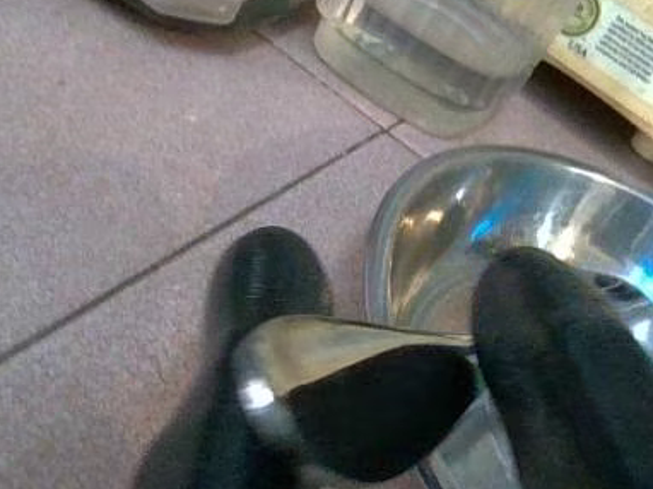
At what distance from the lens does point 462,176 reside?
19.2 cm

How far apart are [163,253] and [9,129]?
0.166 ft

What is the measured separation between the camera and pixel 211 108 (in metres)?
0.21

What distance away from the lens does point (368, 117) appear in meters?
0.24

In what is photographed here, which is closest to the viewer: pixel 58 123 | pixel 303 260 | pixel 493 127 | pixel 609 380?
pixel 609 380

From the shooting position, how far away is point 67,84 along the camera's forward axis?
0.632 feet

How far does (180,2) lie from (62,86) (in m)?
0.05

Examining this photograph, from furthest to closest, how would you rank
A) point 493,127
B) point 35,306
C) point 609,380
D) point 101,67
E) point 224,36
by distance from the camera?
1. point 493,127
2. point 224,36
3. point 101,67
4. point 35,306
5. point 609,380

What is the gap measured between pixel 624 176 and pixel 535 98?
52 millimetres

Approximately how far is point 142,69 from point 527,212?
126mm

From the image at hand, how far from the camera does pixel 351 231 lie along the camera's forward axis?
19.5 cm

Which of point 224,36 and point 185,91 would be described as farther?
point 224,36

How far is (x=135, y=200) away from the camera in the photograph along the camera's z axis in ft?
0.57

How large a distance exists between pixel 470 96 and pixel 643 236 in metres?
0.08

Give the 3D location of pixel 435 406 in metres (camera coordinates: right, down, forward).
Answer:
(0.014, 0.021, 0.089)

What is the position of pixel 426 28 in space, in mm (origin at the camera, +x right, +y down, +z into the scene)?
(35, -76, 240)

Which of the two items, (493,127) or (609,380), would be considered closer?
(609,380)

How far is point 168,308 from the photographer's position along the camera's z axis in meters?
0.15

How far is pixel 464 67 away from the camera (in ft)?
0.81

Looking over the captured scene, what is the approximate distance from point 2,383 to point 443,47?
0.18 meters

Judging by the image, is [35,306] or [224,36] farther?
[224,36]

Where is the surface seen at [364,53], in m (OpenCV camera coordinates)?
(0.014, -0.068, 0.247)

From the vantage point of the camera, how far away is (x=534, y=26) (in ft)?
0.83
